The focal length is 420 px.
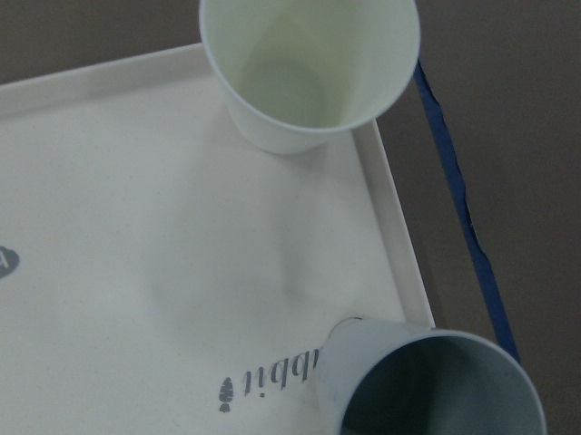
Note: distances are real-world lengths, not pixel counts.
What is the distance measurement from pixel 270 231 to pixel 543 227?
160mm

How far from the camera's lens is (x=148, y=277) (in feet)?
0.70

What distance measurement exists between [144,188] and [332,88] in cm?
11.2

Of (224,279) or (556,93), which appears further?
(556,93)

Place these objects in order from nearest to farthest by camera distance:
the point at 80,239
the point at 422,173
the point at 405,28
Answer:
1. the point at 405,28
2. the point at 80,239
3. the point at 422,173

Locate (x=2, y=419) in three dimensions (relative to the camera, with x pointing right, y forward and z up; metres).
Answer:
(-0.138, 0.200, -0.095)

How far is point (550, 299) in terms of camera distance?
24.5 centimetres

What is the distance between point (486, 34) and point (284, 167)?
0.15 meters

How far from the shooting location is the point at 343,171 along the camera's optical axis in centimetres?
22.7

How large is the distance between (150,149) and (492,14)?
21.3cm

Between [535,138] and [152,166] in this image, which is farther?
[535,138]

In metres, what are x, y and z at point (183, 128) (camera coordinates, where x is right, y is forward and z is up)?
(-0.056, 0.219, 0.048)

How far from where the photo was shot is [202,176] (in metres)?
0.22

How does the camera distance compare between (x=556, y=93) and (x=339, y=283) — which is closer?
(x=339, y=283)

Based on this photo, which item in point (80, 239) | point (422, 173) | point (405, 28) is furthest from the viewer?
point (422, 173)

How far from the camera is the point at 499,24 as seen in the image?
0.25 meters

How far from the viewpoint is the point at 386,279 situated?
22.9cm

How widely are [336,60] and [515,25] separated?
0.412 feet

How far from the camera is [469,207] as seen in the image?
0.793 ft

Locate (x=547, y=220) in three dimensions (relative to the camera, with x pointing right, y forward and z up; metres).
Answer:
(0.151, 0.248, 0.000)

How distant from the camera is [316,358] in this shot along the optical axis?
222 millimetres

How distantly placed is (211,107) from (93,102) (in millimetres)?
59

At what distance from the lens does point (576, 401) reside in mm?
244
